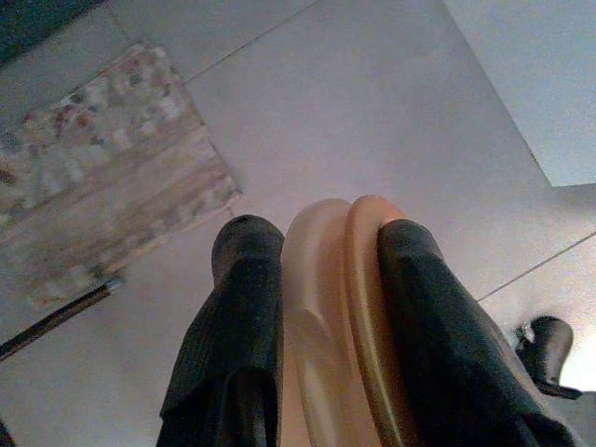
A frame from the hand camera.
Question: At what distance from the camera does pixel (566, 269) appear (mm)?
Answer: The distance between the lens and pixel (566, 269) is 644 mm.

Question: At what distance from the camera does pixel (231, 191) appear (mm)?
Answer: The distance between the lens and pixel (231, 191) is 658 mm.

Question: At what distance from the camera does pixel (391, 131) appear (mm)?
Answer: The distance between the lens and pixel (391, 131) is 647 mm.

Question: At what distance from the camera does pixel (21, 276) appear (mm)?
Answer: The distance between the lens and pixel (21, 276) is 675 mm.

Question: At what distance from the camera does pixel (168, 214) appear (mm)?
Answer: The distance between the lens and pixel (168, 214) is 663 mm.

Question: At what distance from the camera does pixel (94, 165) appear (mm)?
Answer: The distance between the lens and pixel (94, 165) is 659 mm.

